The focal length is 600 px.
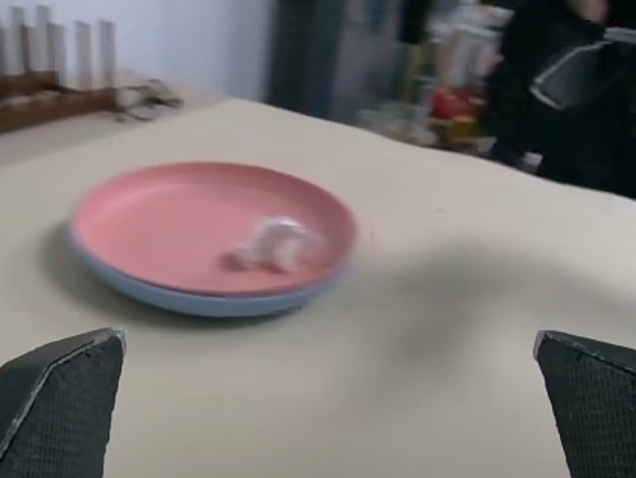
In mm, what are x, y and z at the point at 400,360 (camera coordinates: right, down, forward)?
(47, 69, 342)

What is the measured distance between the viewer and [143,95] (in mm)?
760

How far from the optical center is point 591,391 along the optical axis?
0.283 feet

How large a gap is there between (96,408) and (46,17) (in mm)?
762

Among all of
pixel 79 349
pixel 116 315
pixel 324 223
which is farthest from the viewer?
pixel 324 223

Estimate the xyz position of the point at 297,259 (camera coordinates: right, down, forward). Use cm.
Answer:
(-1.4, 1.5, 41.4)

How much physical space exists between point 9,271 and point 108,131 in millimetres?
314

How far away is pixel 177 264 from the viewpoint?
1.254 ft

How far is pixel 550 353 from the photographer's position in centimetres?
9.7

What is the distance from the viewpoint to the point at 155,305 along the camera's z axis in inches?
13.02

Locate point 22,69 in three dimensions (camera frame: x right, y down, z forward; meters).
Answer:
(-0.353, -0.203, 0.708)

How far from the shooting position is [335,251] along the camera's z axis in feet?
1.39

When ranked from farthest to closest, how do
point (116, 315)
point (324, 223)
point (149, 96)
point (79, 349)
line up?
point (149, 96)
point (324, 223)
point (116, 315)
point (79, 349)

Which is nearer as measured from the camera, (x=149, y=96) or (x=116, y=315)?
(x=116, y=315)

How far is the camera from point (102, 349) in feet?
0.29

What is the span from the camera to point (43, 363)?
73 millimetres

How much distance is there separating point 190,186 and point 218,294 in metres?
0.17

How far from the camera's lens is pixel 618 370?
8.1 centimetres

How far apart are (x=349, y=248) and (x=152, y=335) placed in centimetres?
14.8

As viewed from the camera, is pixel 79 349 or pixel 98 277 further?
pixel 98 277

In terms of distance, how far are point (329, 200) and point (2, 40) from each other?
465mm

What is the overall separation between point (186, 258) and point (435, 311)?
6.62 inches

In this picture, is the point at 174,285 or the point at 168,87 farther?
the point at 168,87
